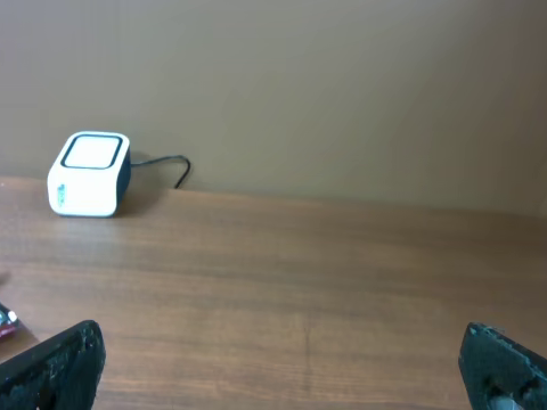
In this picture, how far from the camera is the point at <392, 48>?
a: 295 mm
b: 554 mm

b

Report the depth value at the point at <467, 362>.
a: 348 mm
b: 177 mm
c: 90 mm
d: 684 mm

c

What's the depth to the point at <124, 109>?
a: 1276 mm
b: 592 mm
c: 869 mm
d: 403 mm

b

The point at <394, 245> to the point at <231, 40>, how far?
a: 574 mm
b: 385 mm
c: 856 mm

b

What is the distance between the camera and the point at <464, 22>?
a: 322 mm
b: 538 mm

b

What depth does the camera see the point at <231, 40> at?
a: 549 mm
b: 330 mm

a

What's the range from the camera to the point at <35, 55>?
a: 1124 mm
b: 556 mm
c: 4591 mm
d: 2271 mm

b

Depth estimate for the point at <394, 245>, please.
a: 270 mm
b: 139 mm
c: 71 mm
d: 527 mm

d

